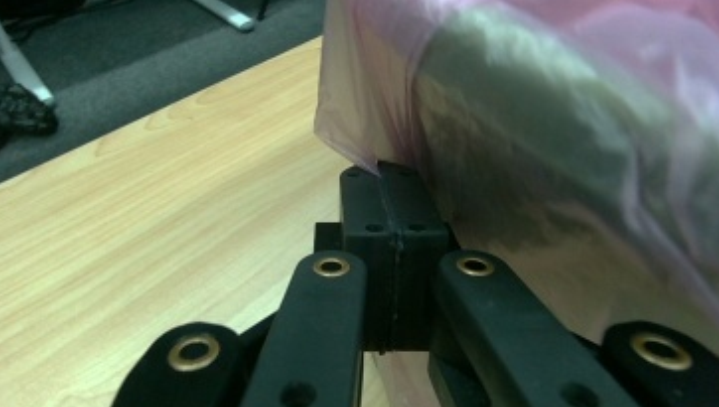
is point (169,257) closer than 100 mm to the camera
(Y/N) N
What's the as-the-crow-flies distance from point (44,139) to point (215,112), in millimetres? About 1136 mm
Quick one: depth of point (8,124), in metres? About 1.105 m
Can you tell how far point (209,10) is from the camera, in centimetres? About 172.0 cm
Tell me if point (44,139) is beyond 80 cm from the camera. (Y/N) Y
